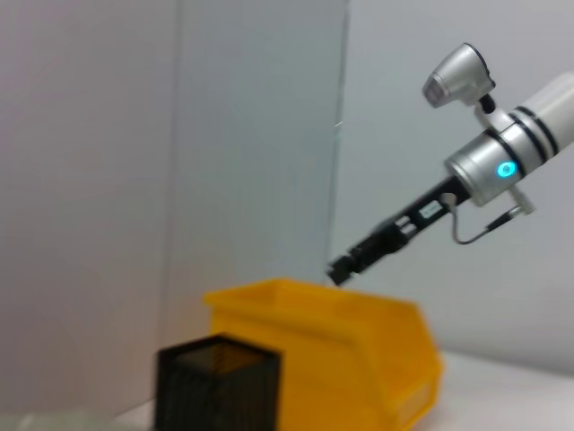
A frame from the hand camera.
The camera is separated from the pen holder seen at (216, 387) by 38.5 centimetres.
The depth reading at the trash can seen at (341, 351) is 48.6 centimetres.
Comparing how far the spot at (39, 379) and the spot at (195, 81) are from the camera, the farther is the spot at (195, 81).
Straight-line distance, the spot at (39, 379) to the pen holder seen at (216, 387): 19.2 centimetres.
